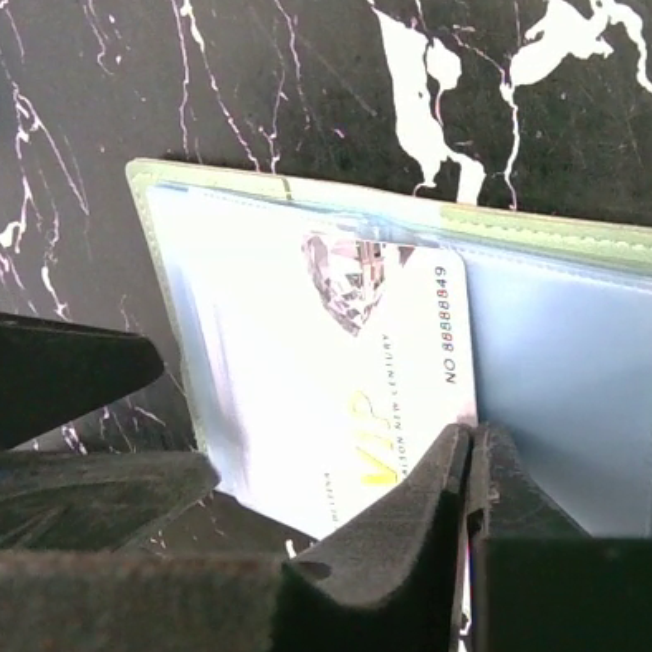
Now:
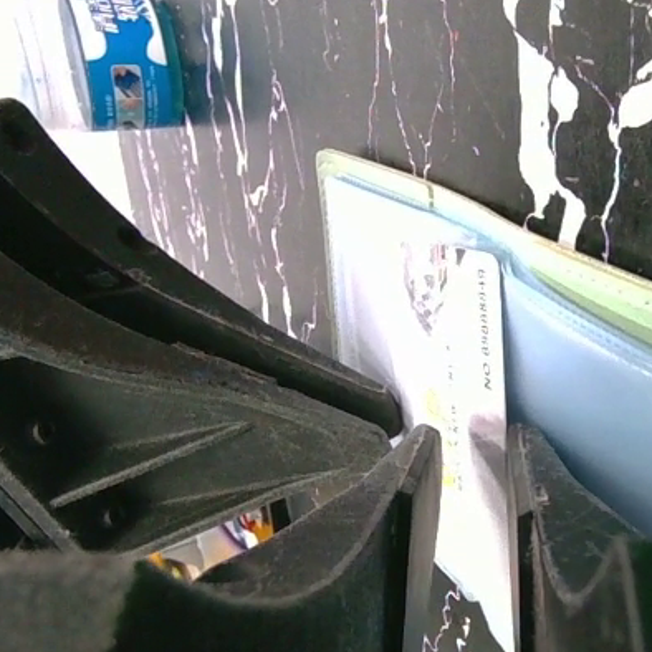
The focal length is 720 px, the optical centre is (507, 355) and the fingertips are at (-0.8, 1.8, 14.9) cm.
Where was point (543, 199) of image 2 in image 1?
[433, 167]
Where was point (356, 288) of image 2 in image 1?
[207, 302]
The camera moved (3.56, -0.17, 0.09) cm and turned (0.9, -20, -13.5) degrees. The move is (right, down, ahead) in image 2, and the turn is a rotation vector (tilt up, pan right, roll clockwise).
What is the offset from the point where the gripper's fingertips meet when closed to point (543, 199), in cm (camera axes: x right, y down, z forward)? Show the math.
In image 1: (433, 167)
Lens distortion: small
With the camera's turn undone = (433, 167) rotated by (-0.9, 20, 13.5) degrees = (733, 190)
Shift in x = 733 - 543 = 190 px
Pixels from centre = 733 - 507 = 226 px
Depth = (focal length × move right - pixels from centre × move ahead) / shift = (720 × 3.56 - 226 × 0.09) / 190 = (2563.2 - 20.34) / 190 = 2542.86 / 190 = 13.4 cm
Right of the camera = (x - centre x) × depth / focal length = (543 - 507) × 13.4 / 720 = 0.7 cm
Down from the camera = (y - centre y) × depth / focal length = (199 - 355) × 13.4 / 720 = -2.9 cm
Offset = (right, down, depth) - fingertips = (0.7, -2.9, 13.4) - (-0.8, 1.8, 14.9) = (1.5, -4.7, -1.5) cm
Between the fingers? no
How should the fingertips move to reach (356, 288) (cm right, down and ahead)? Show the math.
In image 1: (207, 302)
Lens distortion: small
With the camera's turn undone = (207, 302) rotated by (-0.9, 20, 13.5) degrees = (490, 282)
Shift in x = 490 - 356 = 134 px
Pixels from centre = 490 - 507 = -17 px
Depth = (focal length × move right - pixels from centre × move ahead) / shift = (720 × 3.56 - (-17) × 0.09) / 134 = (2563.2 - (-1.53)) / 134 = 2564.73 / 134 = 19.1 cm
Right of the camera = (x - centre x) × depth / focal length = (356 - 507) × 19.1 / 720 = -4.0 cm
Down from the camera = (y - centre y) × depth / focal length = (288 - 355) × 19.1 / 720 = -1.8 cm
Offset = (right, down, depth) - fingertips = (-4.0, -1.8, 19.1) - (-0.8, 1.8, 14.9) = (-3.2, -3.6, 4.2) cm
Between the fingers? no
